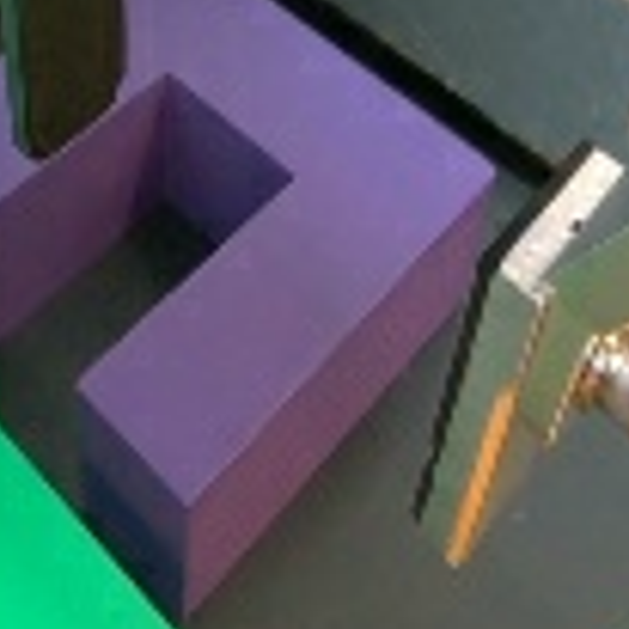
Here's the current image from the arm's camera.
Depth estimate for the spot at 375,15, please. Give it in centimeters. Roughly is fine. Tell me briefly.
In camera coordinates, the spot at 375,15 has a depth of 29 cm.
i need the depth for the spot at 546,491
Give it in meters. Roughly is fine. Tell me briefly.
In this image, the depth of the spot at 546,491 is roughly 0.22 m.
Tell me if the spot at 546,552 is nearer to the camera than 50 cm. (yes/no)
Yes.
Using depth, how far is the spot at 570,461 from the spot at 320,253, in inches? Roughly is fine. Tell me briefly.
The estimated distance from the spot at 320,253 to the spot at 570,461 is 3 in.
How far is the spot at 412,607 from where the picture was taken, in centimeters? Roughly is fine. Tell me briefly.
From the lens, the spot at 412,607 is about 20 cm away.
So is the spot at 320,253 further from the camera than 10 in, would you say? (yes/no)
No.
